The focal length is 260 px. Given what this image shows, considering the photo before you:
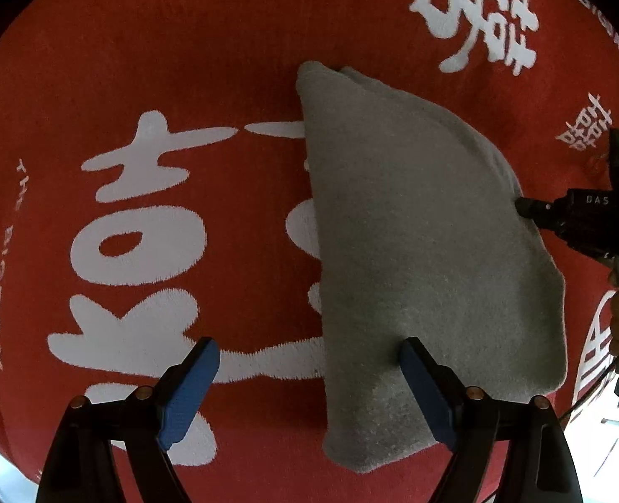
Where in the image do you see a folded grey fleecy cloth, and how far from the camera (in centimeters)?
[411,243], 13.2 centimeters

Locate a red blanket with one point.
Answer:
(231, 67)

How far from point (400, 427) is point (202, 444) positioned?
0.395 feet

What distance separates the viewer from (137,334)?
0.447 ft

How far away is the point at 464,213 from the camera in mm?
153

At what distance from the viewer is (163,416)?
0.058 metres

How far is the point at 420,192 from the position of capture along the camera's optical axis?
0.147 metres

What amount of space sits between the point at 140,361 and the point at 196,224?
4.00 inches

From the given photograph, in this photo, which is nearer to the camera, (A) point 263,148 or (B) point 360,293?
(B) point 360,293

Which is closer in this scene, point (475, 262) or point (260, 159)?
point (475, 262)

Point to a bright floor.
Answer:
(596, 427)

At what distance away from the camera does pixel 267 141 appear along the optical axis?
0.654 ft

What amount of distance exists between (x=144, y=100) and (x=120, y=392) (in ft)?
0.816

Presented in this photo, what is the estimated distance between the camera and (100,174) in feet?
0.600

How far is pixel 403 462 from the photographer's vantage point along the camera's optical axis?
0.405ft

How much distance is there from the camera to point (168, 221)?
0.167 metres

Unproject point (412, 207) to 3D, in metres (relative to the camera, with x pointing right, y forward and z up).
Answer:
(0.060, 0.141, 0.026)

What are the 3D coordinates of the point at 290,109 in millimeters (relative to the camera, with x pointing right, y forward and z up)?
(-17, 209, 129)

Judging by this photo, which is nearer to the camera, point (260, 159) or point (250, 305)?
point (250, 305)

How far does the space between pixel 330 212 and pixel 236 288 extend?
7.3cm
